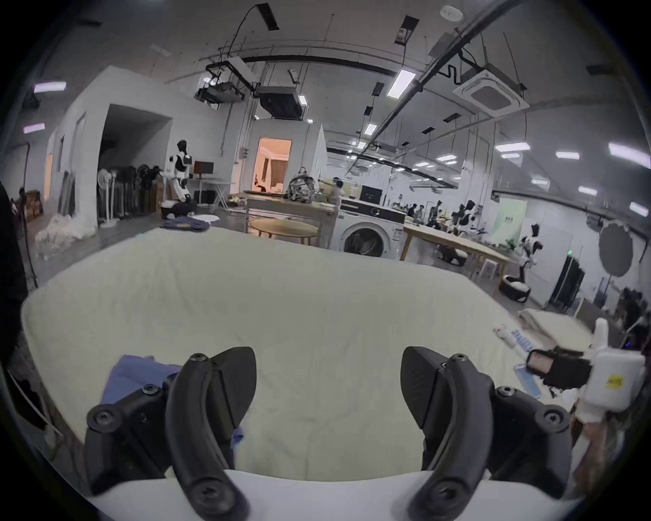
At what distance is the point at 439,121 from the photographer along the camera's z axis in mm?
6091

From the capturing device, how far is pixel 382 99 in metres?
5.820

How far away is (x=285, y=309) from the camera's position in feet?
1.695

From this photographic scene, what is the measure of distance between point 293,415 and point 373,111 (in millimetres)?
9984

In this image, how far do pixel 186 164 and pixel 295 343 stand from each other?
13.180ft

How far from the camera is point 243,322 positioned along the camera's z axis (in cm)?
43.0

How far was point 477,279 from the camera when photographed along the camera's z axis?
10.790 feet

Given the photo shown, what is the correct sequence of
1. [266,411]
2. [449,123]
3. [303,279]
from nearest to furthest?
[266,411], [303,279], [449,123]

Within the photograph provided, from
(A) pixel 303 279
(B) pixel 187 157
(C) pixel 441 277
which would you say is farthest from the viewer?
(B) pixel 187 157

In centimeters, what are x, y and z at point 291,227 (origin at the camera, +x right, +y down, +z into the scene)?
(-35.3, -34.5, 195.9)

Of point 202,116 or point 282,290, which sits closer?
point 282,290

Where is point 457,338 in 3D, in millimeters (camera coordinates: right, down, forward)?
(432, 255, 506)

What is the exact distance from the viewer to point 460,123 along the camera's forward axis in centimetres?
537.8

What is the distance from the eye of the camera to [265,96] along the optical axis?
383.8cm

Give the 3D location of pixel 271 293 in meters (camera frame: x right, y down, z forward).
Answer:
(-0.167, 0.099, 0.575)

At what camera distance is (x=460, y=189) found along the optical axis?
5.589 meters

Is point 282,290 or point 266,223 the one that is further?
point 266,223

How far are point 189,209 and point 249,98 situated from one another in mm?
4443

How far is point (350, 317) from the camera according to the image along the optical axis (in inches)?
21.53

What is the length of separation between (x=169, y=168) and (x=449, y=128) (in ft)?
33.426

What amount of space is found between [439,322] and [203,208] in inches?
216.48

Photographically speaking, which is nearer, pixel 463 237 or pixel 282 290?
pixel 282 290

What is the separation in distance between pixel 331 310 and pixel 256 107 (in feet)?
24.221
